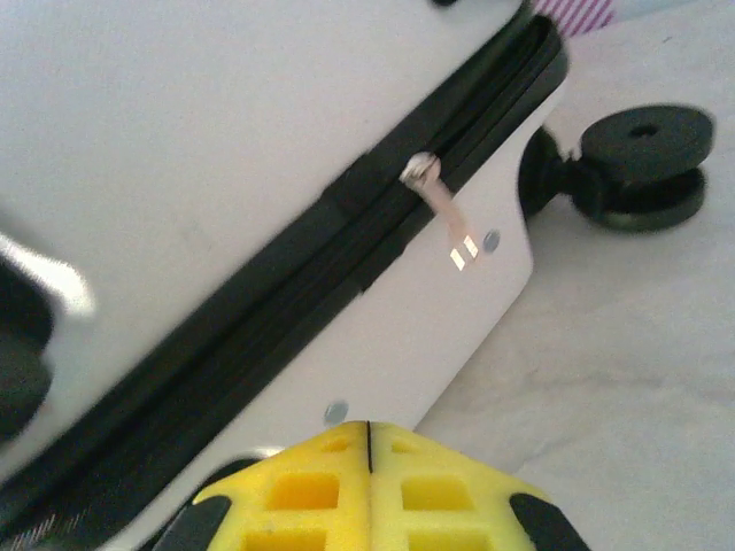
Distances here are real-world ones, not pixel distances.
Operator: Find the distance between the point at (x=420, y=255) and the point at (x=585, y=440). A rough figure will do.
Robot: about 0.10 m
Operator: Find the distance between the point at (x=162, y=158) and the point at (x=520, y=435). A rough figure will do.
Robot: about 0.18 m
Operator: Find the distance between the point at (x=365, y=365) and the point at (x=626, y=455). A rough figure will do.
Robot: about 0.11 m
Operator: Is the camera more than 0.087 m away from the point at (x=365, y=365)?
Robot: yes
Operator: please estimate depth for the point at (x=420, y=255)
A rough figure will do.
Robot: about 0.18 m
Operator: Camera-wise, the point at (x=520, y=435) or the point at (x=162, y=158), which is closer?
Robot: the point at (x=162, y=158)
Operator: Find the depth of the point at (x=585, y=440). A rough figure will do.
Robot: about 0.19 m
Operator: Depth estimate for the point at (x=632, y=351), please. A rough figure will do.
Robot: about 0.20 m
